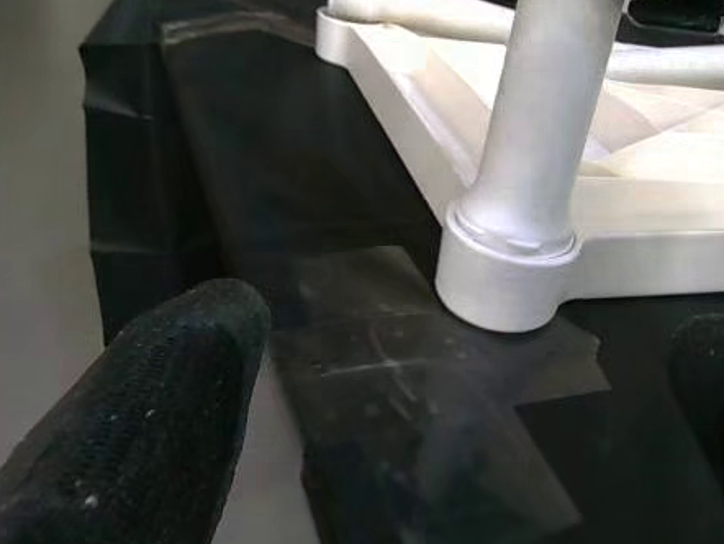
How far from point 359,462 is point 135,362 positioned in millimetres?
139

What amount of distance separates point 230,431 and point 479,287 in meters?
0.176

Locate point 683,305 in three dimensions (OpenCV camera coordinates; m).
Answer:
(0.142, 0.015, 0.282)

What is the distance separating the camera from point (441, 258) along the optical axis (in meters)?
0.266

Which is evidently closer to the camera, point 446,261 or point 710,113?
point 446,261

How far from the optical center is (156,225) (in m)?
0.850

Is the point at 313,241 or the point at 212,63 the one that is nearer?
the point at 313,241

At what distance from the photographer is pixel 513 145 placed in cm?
22.5

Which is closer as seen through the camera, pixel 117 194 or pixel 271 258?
pixel 271 258

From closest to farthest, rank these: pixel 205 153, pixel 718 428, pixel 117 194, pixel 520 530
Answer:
1. pixel 718 428
2. pixel 520 530
3. pixel 205 153
4. pixel 117 194

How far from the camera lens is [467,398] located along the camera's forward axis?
0.745ft

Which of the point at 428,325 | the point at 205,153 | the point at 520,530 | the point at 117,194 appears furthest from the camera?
the point at 117,194

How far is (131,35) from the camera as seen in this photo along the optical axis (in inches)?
27.28

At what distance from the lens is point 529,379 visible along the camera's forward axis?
23.8 cm

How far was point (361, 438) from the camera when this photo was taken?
21.1 centimetres

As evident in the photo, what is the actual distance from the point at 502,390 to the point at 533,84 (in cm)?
10.5

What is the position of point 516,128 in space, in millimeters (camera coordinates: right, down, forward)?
(53, -49, 221)

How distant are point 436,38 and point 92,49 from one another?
0.434 metres

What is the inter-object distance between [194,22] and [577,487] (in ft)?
1.570

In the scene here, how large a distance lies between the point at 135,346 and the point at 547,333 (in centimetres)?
20.6

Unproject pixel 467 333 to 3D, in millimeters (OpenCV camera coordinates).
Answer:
(41, 23, 254)

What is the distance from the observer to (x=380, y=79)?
40.4 cm

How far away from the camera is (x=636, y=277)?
0.274 m
